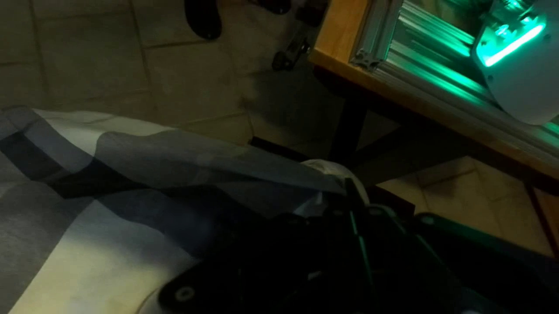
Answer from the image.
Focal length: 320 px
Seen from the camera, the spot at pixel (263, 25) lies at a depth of 126 cm.
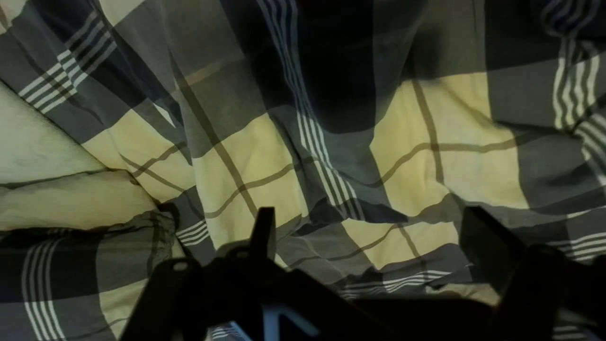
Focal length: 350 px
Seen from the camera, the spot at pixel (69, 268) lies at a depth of 50 cm.
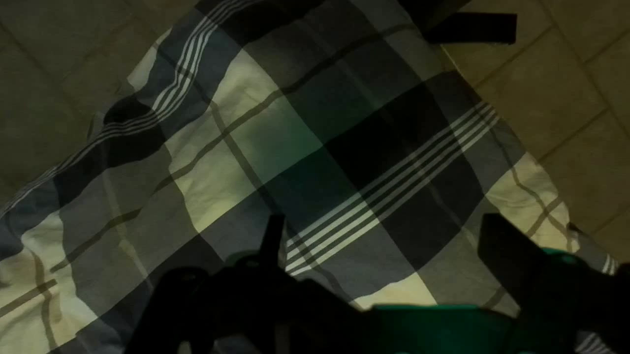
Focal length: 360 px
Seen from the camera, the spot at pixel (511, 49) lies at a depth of 106 cm.
